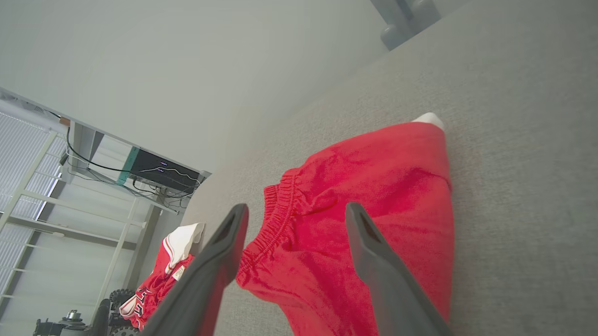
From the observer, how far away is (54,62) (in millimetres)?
652

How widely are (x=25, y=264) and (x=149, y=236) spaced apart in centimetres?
106.3

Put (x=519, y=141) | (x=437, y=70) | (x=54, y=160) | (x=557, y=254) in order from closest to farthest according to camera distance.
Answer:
(x=557, y=254) < (x=519, y=141) < (x=437, y=70) < (x=54, y=160)

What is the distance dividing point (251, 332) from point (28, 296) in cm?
316.5

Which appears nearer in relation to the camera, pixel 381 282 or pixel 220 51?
pixel 381 282

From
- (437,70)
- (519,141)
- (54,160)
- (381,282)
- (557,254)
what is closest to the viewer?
(381,282)

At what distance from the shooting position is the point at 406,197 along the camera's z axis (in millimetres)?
167

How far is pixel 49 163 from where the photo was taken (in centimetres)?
226.0

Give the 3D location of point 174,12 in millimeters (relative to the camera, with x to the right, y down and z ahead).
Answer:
(-282, -351, 532)

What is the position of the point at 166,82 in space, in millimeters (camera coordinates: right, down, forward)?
(-393, -255, 705)

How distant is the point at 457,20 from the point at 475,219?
0.24m

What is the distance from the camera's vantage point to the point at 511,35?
210mm

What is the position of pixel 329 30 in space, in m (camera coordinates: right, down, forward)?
(0.069, -0.310, 0.546)

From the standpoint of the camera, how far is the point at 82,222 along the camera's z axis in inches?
94.19

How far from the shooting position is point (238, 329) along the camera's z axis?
0.945 ft

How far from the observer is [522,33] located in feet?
0.67

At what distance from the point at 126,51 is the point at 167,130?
0.33m

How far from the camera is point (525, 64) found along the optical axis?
7.39 inches

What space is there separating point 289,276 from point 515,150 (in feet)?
0.60

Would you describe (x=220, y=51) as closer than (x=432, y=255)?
No

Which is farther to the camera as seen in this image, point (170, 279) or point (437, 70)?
point (170, 279)

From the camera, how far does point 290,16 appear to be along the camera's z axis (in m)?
0.53

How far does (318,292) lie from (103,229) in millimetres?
3191
